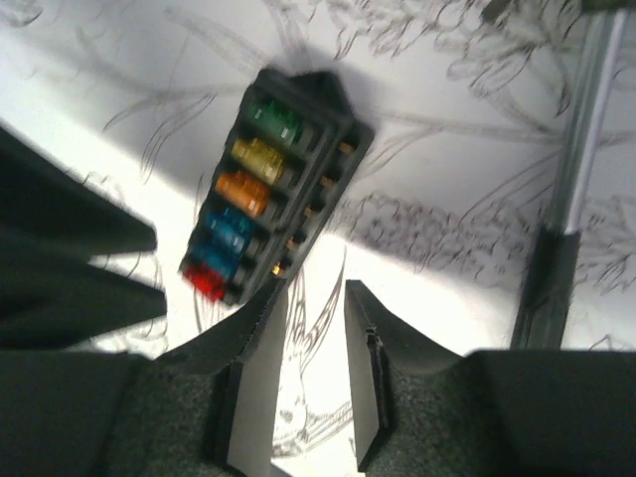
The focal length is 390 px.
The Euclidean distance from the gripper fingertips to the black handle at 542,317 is 9 centimeters.
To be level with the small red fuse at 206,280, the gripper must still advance 1 centimeter.
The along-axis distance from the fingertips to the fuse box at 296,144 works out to 3 centimeters.
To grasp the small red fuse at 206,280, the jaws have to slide left.
